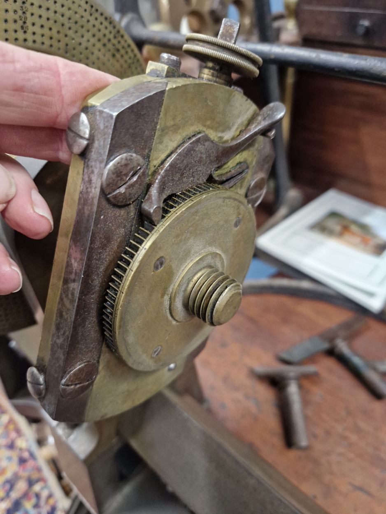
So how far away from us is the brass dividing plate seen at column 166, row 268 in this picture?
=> It's roughly 19.8 centimetres from the lens.
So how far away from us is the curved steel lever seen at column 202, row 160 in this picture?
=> It's roughly 20.1 centimetres from the lens.
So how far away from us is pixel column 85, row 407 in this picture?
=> It's roughly 21.3 centimetres from the lens.
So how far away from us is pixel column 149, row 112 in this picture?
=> It's roughly 17.7 centimetres from the lens.
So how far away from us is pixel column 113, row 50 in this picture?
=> It's roughly 24.5 centimetres from the lens.
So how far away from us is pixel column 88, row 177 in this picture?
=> It's roughly 17.8 centimetres from the lens.
